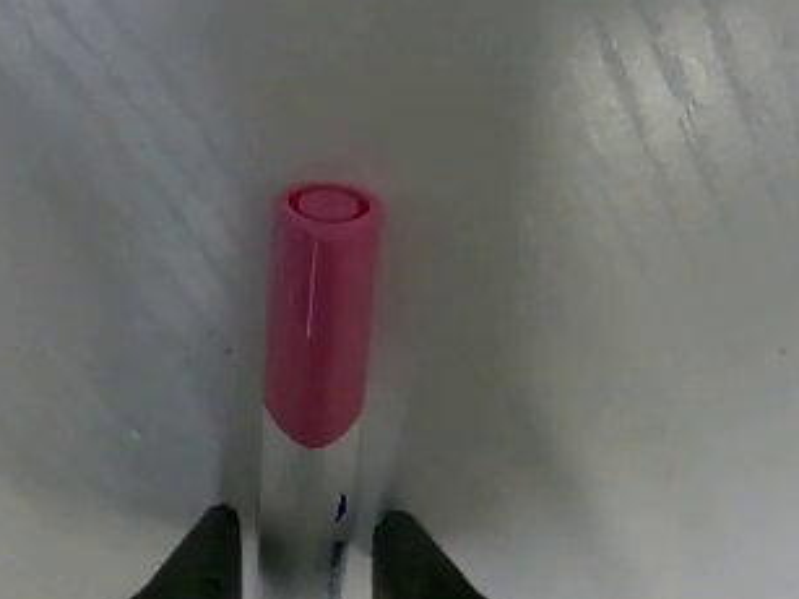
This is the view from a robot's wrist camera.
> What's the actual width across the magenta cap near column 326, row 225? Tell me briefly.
1.2 centimetres or so.
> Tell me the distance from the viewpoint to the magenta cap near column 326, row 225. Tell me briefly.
Roughly 11.2 centimetres.
